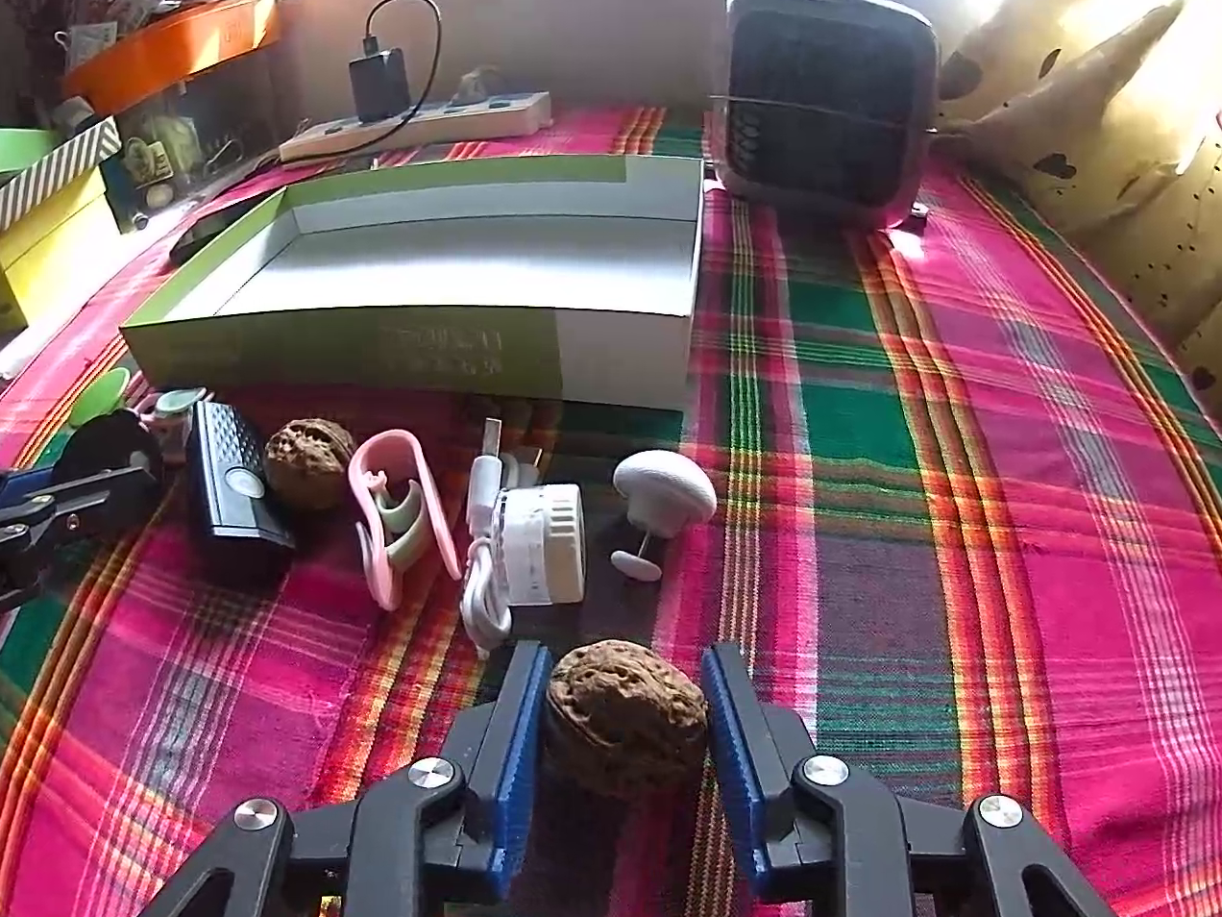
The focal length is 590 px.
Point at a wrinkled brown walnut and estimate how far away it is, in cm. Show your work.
Position in the image: (626, 718)
Endpoints: (546, 711), (706, 727)
Size in pixels = √((706 − 546)² + (727 − 711)²) = 161 px
Physical size ≈ 2.9 cm
Distance = focal length × physical size ÷ size in pixels = 590 × 2.9 ÷ 161 = 10.6 cm
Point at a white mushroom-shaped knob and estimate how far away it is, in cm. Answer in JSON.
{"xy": [664, 488], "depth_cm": 13.6}
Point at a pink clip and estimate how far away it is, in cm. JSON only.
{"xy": [392, 458], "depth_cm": 15.2}
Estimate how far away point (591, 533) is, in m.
0.15
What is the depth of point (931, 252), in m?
0.27
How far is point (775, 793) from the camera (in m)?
0.07
